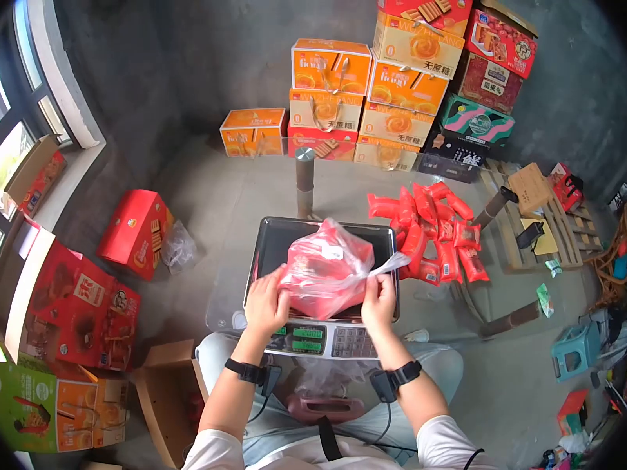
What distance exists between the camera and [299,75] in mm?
1075

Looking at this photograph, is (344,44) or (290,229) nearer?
(290,229)

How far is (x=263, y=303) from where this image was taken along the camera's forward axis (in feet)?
1.457

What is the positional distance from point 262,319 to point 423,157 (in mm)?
1434

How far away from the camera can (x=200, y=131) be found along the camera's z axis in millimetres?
1584

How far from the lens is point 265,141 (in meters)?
1.424

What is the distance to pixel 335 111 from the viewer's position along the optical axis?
120.4 cm

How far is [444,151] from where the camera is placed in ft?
4.363

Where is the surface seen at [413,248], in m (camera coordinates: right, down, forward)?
(0.260, 0.036, 0.587)

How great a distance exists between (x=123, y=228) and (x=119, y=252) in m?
0.135

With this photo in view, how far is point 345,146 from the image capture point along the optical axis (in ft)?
4.641

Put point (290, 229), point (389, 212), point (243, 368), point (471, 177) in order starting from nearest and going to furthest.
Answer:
point (243, 368)
point (290, 229)
point (389, 212)
point (471, 177)

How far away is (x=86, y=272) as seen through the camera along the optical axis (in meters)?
0.630

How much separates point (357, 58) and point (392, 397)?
130.0 centimetres

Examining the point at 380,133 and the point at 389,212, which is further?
the point at 380,133

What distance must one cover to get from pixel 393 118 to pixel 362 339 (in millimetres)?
1156

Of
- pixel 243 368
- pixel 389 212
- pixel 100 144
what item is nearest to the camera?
pixel 243 368

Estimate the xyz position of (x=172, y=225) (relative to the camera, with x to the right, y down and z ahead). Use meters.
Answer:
(-0.756, -0.045, 1.135)

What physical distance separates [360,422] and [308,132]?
140.0 centimetres

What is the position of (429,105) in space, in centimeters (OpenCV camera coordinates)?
(62.9, -68.6, 104.4)

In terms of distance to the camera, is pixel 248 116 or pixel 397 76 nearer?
pixel 397 76

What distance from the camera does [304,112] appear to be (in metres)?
1.233

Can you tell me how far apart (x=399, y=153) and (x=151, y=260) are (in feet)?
5.156
